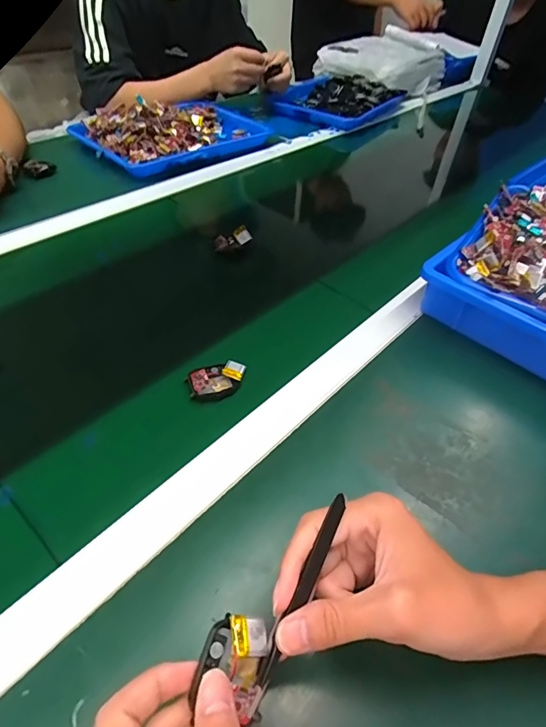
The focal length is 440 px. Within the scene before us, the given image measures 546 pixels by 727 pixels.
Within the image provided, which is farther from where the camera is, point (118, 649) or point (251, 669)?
point (118, 649)

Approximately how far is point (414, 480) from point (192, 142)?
0.711 m

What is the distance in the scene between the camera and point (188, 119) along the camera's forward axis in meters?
0.837

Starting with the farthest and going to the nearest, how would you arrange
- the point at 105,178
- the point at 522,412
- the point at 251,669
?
the point at 105,178
the point at 522,412
the point at 251,669

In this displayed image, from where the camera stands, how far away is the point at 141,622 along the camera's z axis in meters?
0.292

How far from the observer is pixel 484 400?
45.6 centimetres

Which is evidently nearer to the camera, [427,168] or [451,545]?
[451,545]

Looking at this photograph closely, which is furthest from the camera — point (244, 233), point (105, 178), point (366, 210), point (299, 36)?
point (366, 210)

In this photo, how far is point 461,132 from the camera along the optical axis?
133.7 centimetres

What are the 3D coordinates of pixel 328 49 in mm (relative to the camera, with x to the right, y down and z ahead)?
(153, -865, 1205)

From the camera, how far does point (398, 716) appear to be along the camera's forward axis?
0.264m

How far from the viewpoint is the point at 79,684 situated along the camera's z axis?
0.261 meters

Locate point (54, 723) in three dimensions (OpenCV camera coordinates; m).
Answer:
(-0.122, 0.202, 0.247)

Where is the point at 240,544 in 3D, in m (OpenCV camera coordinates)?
(-0.025, 0.137, 0.331)

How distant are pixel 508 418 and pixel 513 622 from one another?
24.9 centimetres

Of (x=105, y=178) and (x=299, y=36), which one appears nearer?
(x=105, y=178)

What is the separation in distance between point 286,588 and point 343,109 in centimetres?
111.0

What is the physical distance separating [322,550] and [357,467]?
0.429 ft

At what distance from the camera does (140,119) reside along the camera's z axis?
79.0 cm

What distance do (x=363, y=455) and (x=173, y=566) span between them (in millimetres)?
178

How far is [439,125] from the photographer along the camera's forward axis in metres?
1.597

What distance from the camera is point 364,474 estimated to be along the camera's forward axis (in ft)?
1.219

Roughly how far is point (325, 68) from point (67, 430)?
4.071 ft
